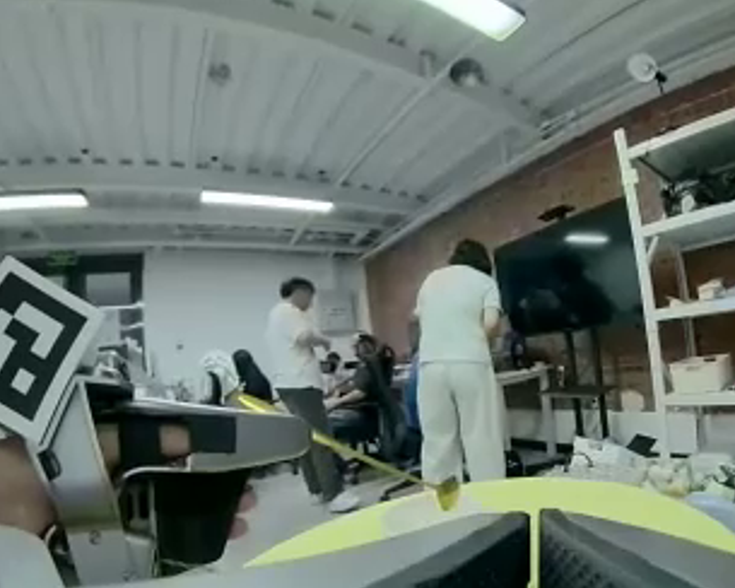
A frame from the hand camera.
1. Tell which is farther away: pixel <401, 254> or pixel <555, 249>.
Pixel <401, 254>
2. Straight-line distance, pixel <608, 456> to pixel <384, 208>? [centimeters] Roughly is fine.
Approx. 404 centimeters
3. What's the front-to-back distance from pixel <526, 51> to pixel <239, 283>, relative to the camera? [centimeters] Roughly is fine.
Approx. 329 centimeters
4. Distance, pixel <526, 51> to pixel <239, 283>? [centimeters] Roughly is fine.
Approx. 467 centimeters
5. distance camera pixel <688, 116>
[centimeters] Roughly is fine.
Approx. 177 centimeters
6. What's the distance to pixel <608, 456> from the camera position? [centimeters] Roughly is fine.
Approx. 128 centimeters
